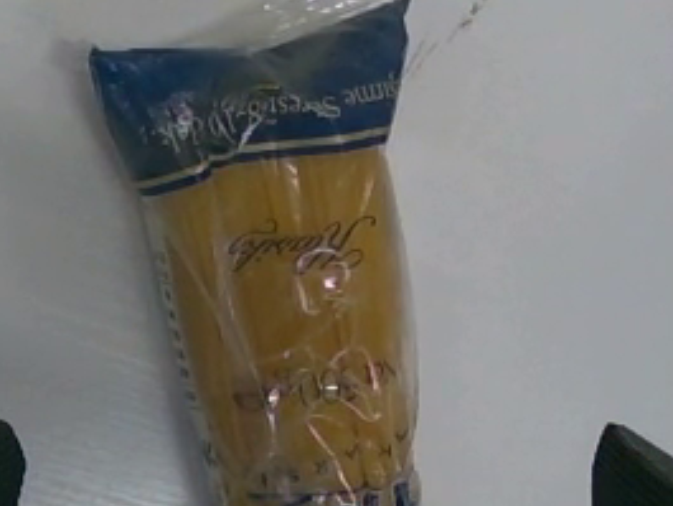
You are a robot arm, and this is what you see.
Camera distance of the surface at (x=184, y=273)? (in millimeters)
233 mm
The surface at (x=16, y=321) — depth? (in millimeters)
238 mm
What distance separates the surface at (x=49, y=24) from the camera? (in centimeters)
22.8 cm
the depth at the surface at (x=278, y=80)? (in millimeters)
227 mm
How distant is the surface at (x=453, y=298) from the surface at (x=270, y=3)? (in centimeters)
10.4 cm
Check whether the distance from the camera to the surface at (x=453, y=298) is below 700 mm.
Yep
